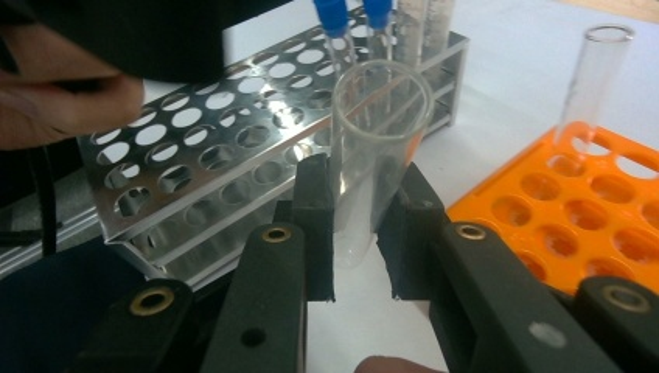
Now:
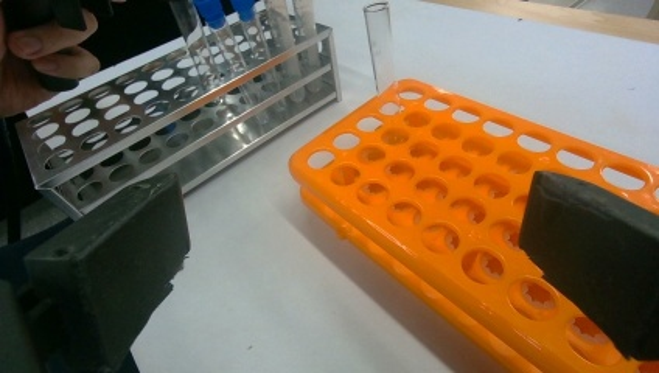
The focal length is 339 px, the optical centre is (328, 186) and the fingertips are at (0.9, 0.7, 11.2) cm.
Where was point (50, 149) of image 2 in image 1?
[121, 181]
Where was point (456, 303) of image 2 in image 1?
out of view
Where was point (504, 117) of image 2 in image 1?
out of view
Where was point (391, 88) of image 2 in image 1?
[562, 134]
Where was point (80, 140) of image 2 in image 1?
[157, 174]
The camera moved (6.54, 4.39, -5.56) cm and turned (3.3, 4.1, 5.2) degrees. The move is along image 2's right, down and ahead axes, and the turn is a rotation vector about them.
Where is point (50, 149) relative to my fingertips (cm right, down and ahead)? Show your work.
Match in image 1: (121, 181)
Lens distortion: small
Corrected for the turn = (121, 181) rotated by (-3.3, -4.1, -5.2) degrees = (87, 222)
Parallax in y = 222 - 149 = 73 px
Pixels from centre = 222 - 186 = 36 px
Depth = (focal length * move down - pixels from centre * move ahead) / parallax = (339 * 4.39 - 36 * (-5.56)) / 73 = (1488.21 - (-200.16)) / 73 = 1688.37 / 73 = 23.1 cm
Right of the camera ~ -19.2 cm
Down from the camera ~ -2.5 cm
From the fingertips = (right, down, depth) - fingertips = (-19.2, -2.5, 23.1) - (0.9, 0.7, 11.2) = (-20.1, -3.2, 11.9) cm
Would closing now pinch that exact spot? no
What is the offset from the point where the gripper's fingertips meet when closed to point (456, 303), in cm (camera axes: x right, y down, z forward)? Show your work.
Match in image 1: out of view, so can't triangulate
Depth ~ 14.8 cm
Right of the camera = (x - centre x) * depth / focal length = (456 - 328) * 14.8 / 339 = 5.6 cm
Down from the camera = (y - centre y) * depth / focal length = (303 - 186) * 14.8 / 339 = 5.1 cm
From the fingertips = (right, down, depth) - fingertips = (5.6, 5.1, 14.8) - (0.9, 0.7, 11.2) = (4.7, 4.4, 3.6) cm
Would closing now pinch that exact spot? no
